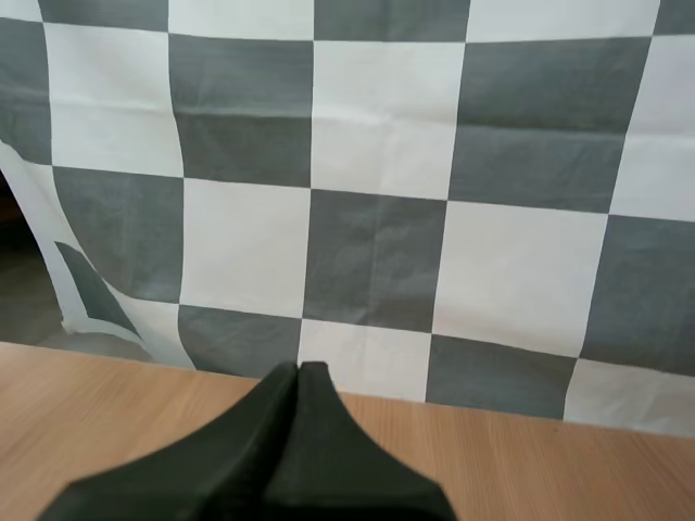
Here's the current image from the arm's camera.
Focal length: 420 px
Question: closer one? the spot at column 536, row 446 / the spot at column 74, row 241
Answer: the spot at column 536, row 446

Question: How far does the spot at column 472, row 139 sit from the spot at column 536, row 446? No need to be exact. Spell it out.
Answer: thirty-two centimetres

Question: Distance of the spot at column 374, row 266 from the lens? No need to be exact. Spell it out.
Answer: forty-nine centimetres

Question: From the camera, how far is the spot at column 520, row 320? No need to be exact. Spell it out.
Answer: forty-five centimetres

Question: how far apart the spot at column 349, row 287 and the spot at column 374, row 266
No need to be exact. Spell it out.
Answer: four centimetres

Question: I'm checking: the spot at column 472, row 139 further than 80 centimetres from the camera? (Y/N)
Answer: N

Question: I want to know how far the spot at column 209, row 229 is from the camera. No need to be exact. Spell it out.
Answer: fifty-one centimetres

